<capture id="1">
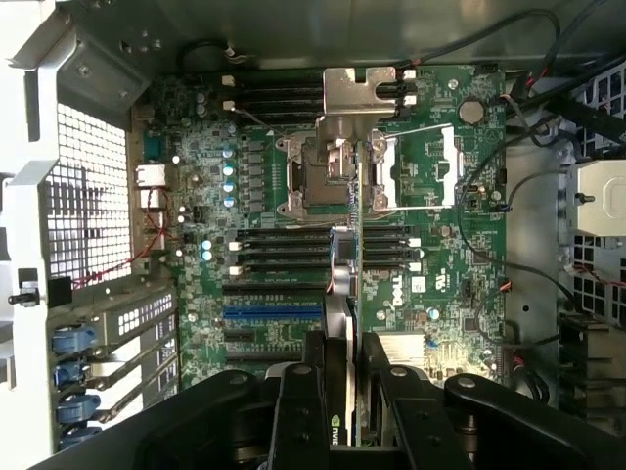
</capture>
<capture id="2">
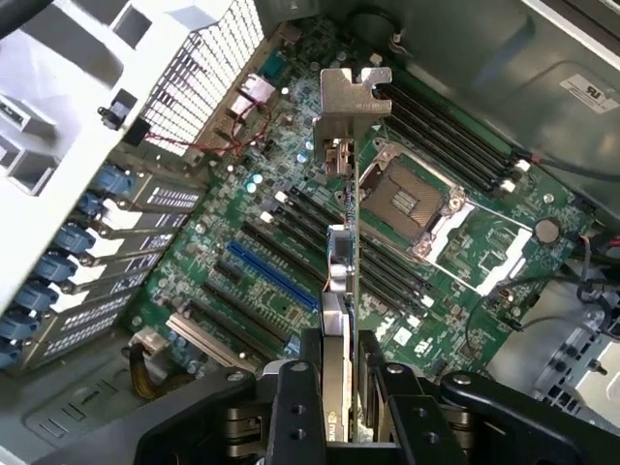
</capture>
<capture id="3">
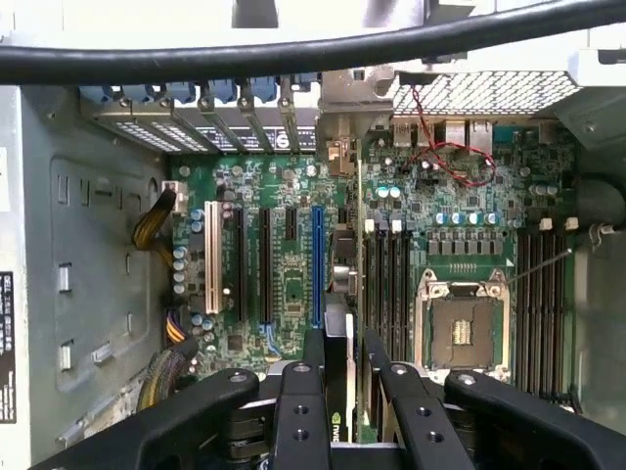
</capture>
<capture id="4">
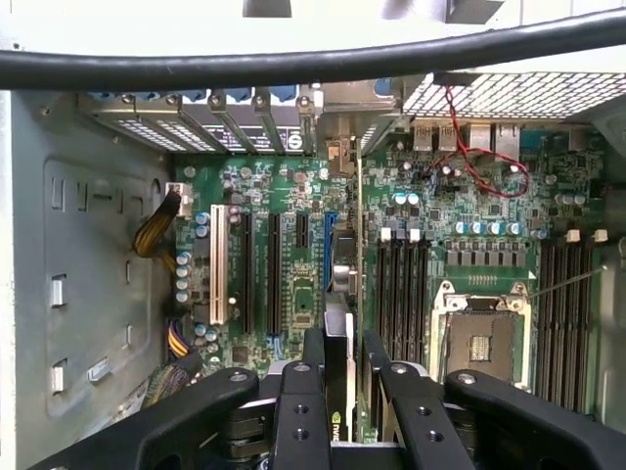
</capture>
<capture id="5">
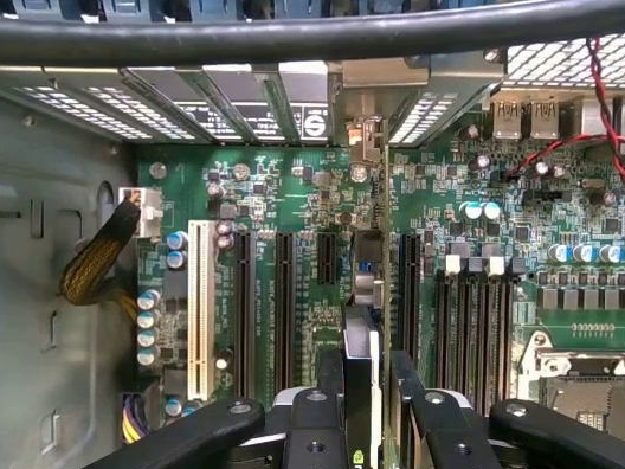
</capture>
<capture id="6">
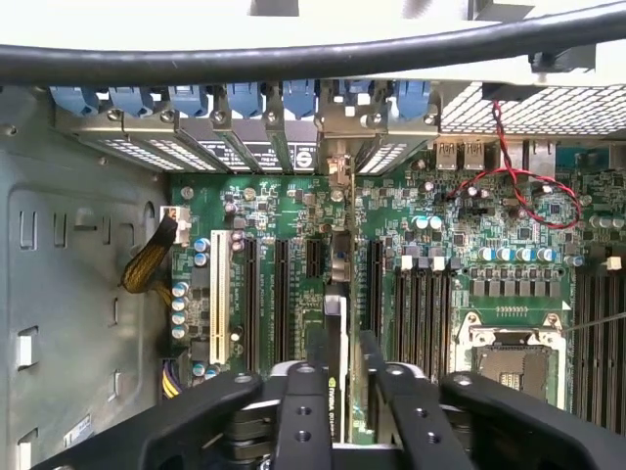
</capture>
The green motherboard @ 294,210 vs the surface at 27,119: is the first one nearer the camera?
no

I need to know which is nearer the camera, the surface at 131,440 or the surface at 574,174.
the surface at 131,440

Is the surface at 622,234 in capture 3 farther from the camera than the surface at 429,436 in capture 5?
yes

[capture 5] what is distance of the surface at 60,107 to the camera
6.3 inches

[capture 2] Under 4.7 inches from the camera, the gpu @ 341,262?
no

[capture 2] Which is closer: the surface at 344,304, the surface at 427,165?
the surface at 344,304

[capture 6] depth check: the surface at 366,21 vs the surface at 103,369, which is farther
the surface at 103,369

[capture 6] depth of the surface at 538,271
10.2 inches

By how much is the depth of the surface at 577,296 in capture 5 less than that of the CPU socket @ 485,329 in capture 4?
2.6 inches

